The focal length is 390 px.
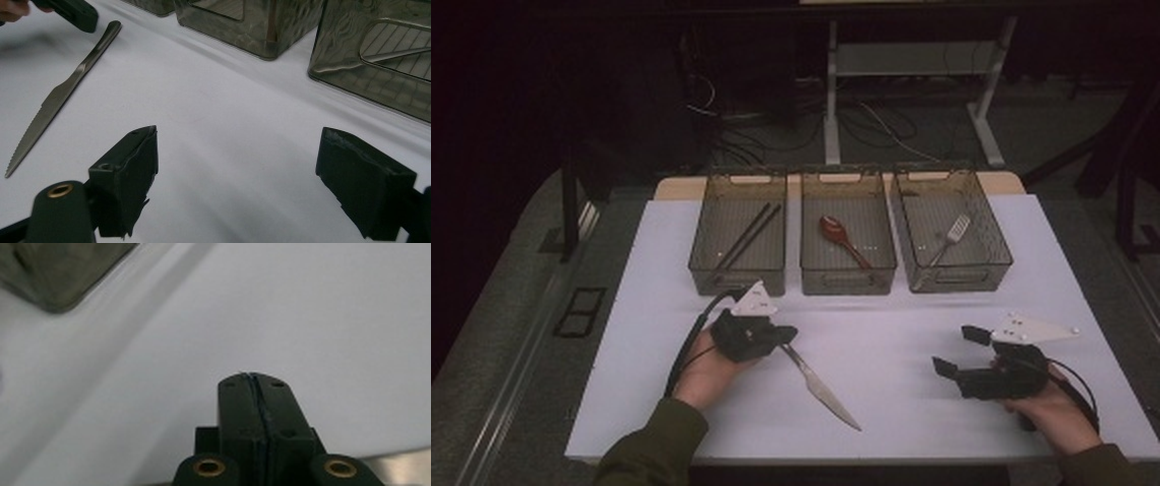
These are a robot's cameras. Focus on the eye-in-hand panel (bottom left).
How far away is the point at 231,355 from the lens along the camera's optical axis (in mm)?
157

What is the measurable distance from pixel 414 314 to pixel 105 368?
135mm

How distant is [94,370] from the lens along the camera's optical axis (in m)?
0.151

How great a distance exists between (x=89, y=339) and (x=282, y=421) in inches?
4.12

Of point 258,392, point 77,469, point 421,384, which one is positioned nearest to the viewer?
point 258,392

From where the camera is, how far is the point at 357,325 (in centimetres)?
16.7

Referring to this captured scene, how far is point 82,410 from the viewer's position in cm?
14.1

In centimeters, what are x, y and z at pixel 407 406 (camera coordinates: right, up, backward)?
(7.3, -1.6, -14.5)

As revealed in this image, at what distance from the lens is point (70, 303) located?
163mm

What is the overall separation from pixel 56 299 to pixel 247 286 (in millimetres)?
82

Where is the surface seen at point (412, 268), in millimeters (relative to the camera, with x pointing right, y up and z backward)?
(95, 46, -187)

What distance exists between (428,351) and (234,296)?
8.5cm

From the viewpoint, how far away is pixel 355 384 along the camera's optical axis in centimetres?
15.0

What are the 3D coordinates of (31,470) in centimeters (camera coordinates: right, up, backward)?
(-6.2, -3.6, -12.8)

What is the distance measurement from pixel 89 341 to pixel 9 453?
0.052 metres

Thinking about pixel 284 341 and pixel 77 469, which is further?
pixel 284 341

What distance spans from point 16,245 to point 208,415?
89 mm

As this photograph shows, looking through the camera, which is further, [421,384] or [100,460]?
[421,384]

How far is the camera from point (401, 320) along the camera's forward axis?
0.169 meters

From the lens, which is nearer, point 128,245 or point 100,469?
point 100,469

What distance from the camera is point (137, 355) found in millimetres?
155

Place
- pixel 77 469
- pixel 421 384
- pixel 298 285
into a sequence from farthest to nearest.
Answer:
pixel 298 285 > pixel 421 384 > pixel 77 469

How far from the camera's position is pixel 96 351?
0.156 m
